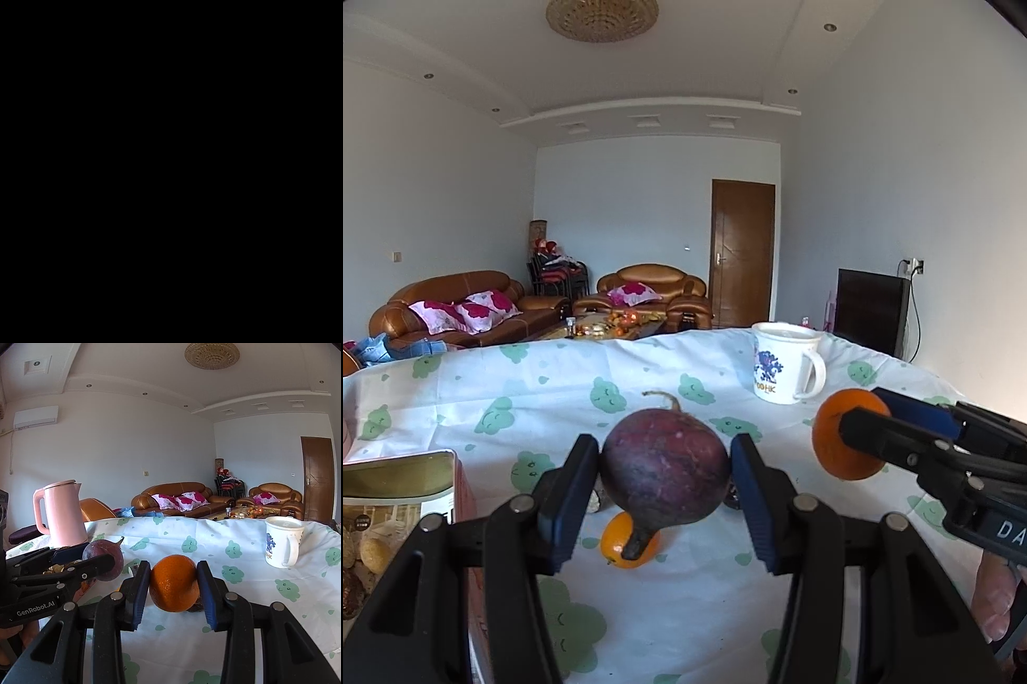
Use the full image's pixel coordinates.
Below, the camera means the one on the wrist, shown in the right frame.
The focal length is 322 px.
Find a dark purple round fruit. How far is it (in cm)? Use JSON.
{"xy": [666, 466], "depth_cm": 10.2}
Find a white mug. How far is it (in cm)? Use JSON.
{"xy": [784, 364], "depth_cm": 39.6}
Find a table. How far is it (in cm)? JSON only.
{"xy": [547, 379], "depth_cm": 40.5}
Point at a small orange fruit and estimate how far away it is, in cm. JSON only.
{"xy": [615, 536], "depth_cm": 17.0}
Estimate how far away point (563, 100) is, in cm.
269.1
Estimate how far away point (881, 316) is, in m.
1.339
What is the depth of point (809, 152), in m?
2.572
